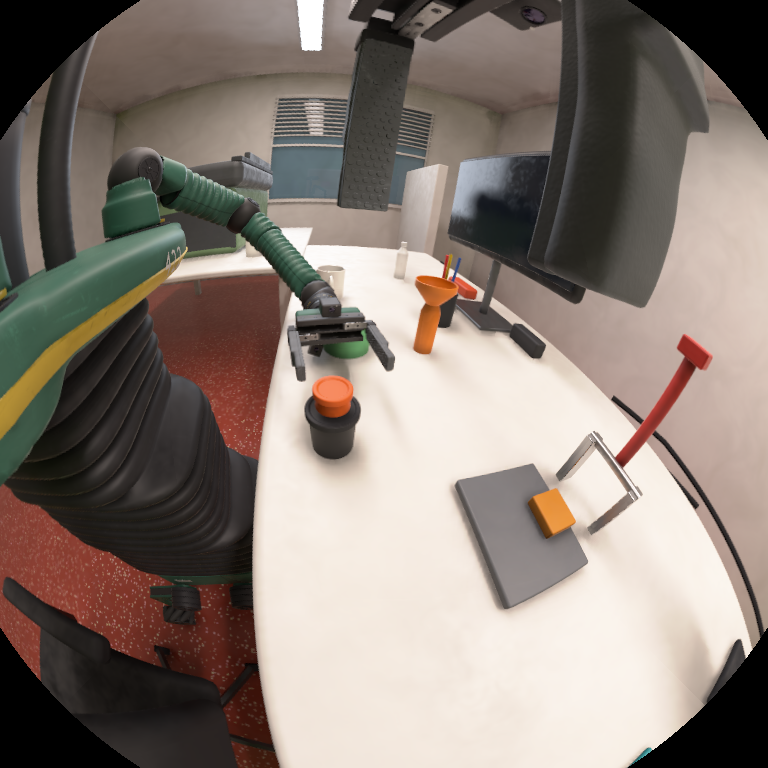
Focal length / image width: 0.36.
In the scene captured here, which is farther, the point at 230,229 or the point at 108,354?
the point at 230,229

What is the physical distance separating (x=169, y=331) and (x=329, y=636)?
2.772 m

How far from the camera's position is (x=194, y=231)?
1236 mm

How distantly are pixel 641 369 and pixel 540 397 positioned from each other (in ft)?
6.461

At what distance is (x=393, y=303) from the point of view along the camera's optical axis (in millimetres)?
846

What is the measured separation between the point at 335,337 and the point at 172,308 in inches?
123.42

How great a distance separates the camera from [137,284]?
0.163 metres

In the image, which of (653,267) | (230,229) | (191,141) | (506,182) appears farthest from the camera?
(191,141)

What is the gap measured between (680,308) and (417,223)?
251.2 centimetres

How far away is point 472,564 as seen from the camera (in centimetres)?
25.5

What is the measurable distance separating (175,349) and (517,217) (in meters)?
2.395

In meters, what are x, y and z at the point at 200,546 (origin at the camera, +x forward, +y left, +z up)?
(0.345, 0.322, -0.285)

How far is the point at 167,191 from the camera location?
30.8 cm

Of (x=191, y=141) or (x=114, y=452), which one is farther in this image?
(x=191, y=141)

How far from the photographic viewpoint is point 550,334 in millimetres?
2541

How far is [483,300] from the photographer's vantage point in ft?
2.730

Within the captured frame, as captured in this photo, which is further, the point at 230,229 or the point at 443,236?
the point at 443,236

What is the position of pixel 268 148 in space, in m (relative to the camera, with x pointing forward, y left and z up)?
(2.324, 1.453, 2.964)

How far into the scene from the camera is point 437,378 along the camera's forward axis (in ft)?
1.774

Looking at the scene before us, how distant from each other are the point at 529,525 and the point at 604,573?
0.517 ft

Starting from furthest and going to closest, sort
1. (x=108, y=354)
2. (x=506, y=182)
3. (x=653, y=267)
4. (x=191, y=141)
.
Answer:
(x=191, y=141) → (x=506, y=182) → (x=108, y=354) → (x=653, y=267)

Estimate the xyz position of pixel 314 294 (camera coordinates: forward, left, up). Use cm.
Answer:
(48.5, 13.1, 16.8)

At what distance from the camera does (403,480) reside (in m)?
0.344
